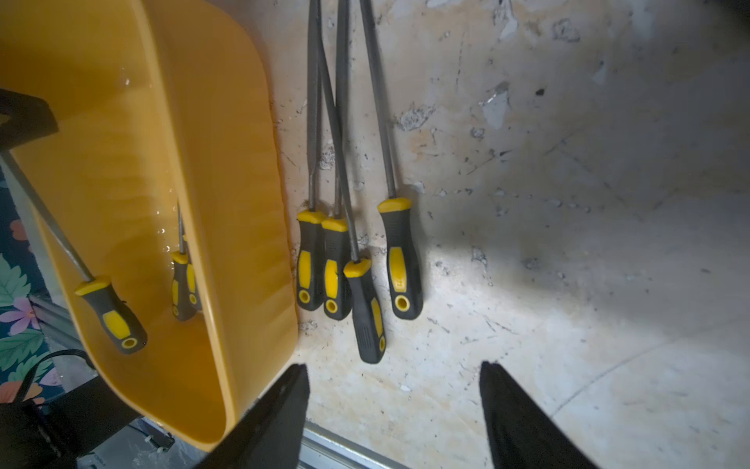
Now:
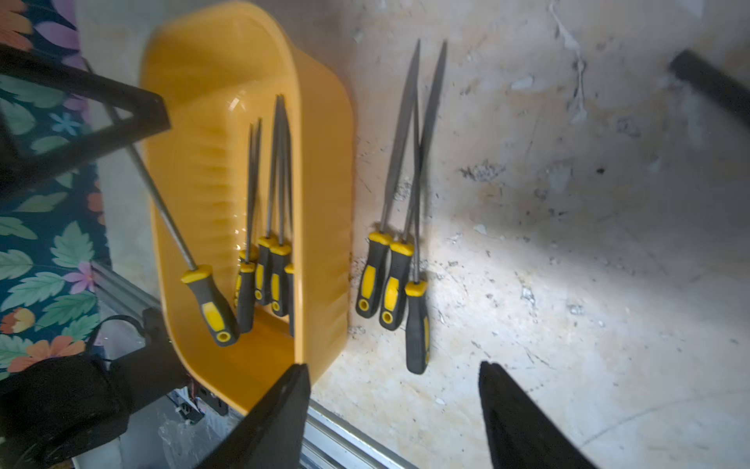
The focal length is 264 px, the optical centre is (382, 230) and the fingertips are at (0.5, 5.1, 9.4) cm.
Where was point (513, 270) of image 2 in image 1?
[459, 229]
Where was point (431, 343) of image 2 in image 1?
[386, 327]
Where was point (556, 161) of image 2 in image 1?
[488, 89]
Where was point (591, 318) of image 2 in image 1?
[550, 270]
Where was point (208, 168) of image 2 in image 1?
[110, 158]
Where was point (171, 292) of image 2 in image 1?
[77, 309]
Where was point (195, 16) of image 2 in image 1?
out of view
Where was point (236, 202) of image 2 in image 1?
[157, 196]
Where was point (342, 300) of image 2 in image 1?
[283, 294]
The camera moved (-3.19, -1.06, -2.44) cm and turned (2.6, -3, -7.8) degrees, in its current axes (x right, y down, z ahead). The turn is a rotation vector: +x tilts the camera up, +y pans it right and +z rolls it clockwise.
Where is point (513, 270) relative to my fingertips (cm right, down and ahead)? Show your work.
In image 1: (459, 229)
Lens distortion: small
Corrected for the turn = (459, 229) rotated by (-2.6, 3, 7.8) degrees = (473, 253)
Disparity in x = 473 − 513 = -40 px
Pixels from centre = 473 − 382 = 91 px
Depth = (focal length × move right − pixels from centre × move ahead) / disparity = (264 × (-3.19) − 91 × (-2.44)) / (-40) = (-842.16 − (-222.04)) / (-40) = -620.12 / (-40) = 15.5 cm
Right of the camera = (x − centre x) × depth / focal length = (513 − 382) × 15.5 / 264 = 7.7 cm
Down from the camera = (y − centre y) × depth / focal length = (270 − 230) × 15.5 / 264 = 2.3 cm
From the fingertips = (right, down, depth) − fingertips = (7.7, 2.3, 15.5) − (0.5, 5.1, 9.4) = (7.2, -2.8, 6.1) cm
Is that point where the fingertips would close? no
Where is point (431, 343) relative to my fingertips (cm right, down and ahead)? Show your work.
In image 1: (386, 327)
Lens distortion: small
Corrected for the turn = (386, 327) rotated by (-2.6, 3, 7.8) degrees = (386, 341)
Disparity in x = 386 − 431 = -45 px
Pixels from centre = 386 − 382 = 4 px
Depth = (focal length × move right − pixels from centre × move ahead) / disparity = (264 × (-3.19) − 4 × (-2.44)) / (-45) = (-842.16 − (-9.76)) / (-45) = -832.4 / (-45) = 18.5 cm
Right of the camera ≈ 3.5 cm
Down from the camera ≈ 7.4 cm
From the fingertips = (right, down, depth) − fingertips = (3.5, 7.4, 18.5) − (0.5, 5.1, 9.4) = (3.0, 2.3, 9.1) cm
Is that point where the fingertips would close? no
